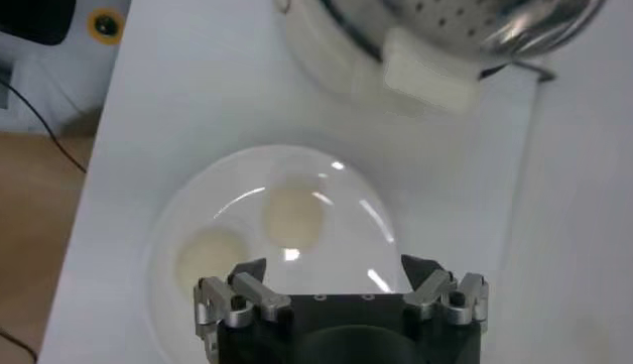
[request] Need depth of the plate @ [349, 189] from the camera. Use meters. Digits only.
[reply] 0.431
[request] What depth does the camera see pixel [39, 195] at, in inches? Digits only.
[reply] 39.1
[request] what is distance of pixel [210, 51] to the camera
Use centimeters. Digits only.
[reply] 40.0
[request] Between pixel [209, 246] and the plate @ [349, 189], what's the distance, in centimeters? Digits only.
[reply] 18.7
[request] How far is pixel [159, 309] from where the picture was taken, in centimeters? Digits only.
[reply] 37.6
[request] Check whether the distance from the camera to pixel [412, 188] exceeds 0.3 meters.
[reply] Yes
